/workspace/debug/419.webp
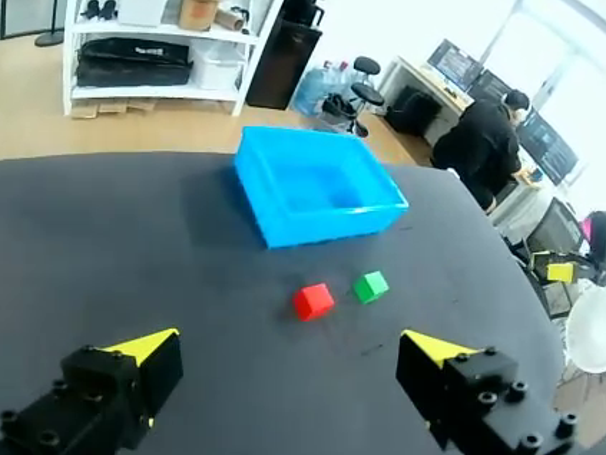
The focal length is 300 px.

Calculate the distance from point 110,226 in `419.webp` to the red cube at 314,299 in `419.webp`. Approx. 9.7 inches
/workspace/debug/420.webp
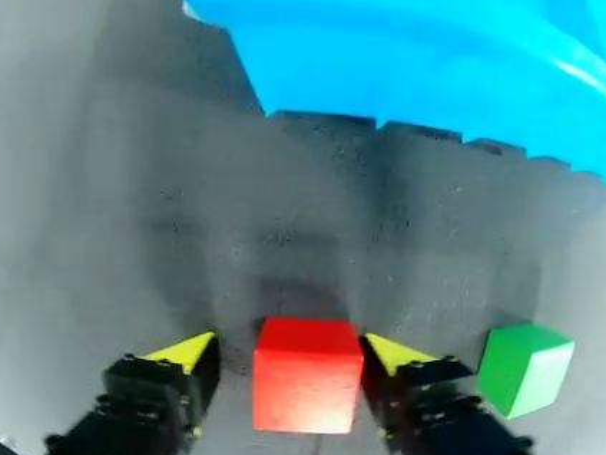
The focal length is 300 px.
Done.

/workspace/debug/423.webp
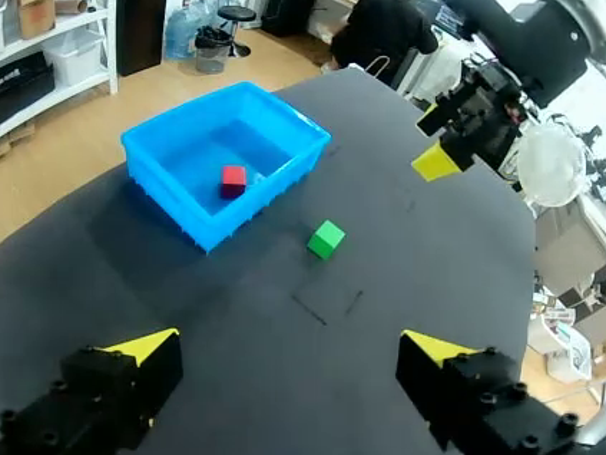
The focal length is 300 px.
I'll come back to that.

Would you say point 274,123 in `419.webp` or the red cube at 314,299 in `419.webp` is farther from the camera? Point 274,123 in `419.webp`
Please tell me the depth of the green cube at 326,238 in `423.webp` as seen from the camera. Approx. 14.0 inches
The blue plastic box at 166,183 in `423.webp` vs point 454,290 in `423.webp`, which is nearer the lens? The blue plastic box at 166,183 in `423.webp`
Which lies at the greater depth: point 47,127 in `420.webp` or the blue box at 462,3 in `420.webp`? Point 47,127 in `420.webp`
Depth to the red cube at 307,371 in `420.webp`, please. Approx. 2.9 inches
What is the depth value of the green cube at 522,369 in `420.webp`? Approx. 3.1 inches
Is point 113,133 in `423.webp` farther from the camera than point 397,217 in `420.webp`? Yes
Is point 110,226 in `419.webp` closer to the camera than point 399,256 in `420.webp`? No
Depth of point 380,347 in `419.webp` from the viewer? Approx. 13.7 inches
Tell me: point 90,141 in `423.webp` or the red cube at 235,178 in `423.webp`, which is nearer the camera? The red cube at 235,178 in `423.webp`
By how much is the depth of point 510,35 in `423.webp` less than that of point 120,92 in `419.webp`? 47.7 inches
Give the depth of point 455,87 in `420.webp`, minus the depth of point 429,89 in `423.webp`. -97.1 inches
